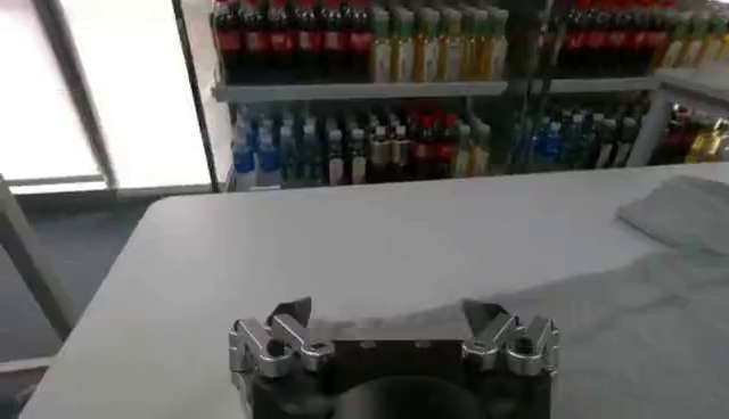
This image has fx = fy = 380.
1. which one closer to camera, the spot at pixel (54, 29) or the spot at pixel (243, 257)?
spot at pixel (243, 257)
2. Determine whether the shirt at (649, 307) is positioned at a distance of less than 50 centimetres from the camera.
yes
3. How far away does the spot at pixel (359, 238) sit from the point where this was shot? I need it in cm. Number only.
35.4
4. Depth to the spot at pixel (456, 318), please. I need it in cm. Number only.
27.3
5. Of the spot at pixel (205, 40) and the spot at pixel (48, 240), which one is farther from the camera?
spot at pixel (48, 240)
